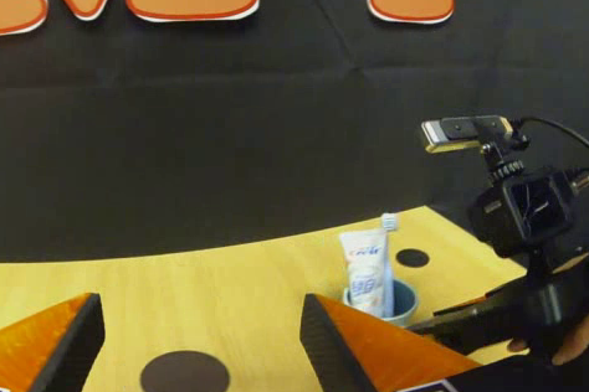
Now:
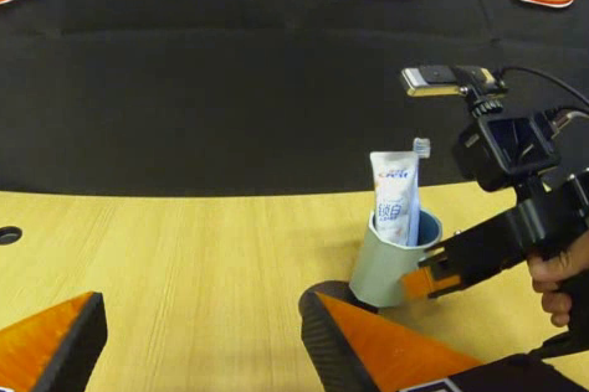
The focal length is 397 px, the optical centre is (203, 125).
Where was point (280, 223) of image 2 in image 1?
[126, 290]
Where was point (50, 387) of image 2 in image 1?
on the gripper
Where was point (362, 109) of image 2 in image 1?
[201, 161]
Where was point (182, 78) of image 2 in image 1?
out of view
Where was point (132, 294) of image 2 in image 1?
out of view
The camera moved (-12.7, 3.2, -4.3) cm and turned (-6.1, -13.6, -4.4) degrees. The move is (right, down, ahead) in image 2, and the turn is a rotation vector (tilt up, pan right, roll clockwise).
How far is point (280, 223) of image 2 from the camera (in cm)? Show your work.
Match in image 1: (126, 290)
Lens distortion: too large to triangulate
Depth by eye ≈ 62.8 cm
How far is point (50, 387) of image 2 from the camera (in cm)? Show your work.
Match in image 1: it moves with the camera, so can't triangulate
Depth by eye ≈ 7.8 cm
